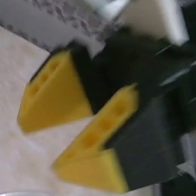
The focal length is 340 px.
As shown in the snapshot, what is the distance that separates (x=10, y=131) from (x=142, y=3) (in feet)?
1.13

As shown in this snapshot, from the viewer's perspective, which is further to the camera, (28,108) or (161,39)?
(28,108)

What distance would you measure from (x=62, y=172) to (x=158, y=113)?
61 millimetres

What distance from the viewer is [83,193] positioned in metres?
0.49

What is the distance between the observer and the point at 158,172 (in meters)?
0.20

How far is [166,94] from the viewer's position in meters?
0.19

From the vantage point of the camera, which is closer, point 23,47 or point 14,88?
point 14,88

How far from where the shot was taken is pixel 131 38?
0.23m

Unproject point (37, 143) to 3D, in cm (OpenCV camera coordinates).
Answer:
(-9.1, 6.9, 51.1)

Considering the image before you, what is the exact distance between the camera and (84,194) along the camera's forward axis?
19.48 inches

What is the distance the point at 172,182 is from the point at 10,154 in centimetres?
27.5

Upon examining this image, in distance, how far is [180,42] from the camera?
0.22 meters

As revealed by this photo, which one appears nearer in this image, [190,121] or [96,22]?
[190,121]

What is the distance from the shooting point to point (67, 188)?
0.48m

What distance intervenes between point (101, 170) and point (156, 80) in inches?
2.16

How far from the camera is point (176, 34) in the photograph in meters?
0.21

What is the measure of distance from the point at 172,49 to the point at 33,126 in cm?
11.1

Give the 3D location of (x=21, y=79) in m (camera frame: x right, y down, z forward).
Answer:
(-0.133, -0.033, 0.591)

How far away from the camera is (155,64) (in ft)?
0.65

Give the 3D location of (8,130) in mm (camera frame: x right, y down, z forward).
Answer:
(-133, 48, 495)

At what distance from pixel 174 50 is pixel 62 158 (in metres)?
0.09

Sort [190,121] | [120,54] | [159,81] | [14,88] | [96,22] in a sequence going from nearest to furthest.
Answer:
1. [159,81]
2. [190,121]
3. [120,54]
4. [14,88]
5. [96,22]

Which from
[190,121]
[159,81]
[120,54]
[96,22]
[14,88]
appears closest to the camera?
[159,81]
